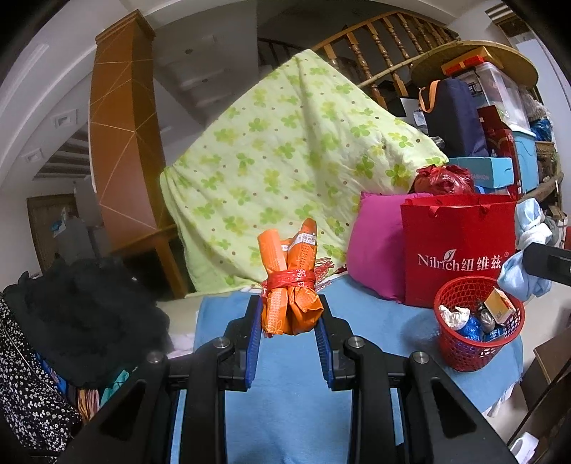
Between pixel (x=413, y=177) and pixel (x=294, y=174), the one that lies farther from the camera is pixel (x=294, y=174).
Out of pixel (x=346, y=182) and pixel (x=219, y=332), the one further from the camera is pixel (x=346, y=182).
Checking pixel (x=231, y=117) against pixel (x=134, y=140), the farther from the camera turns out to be pixel (x=231, y=117).
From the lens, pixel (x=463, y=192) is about 49.8 cm away.
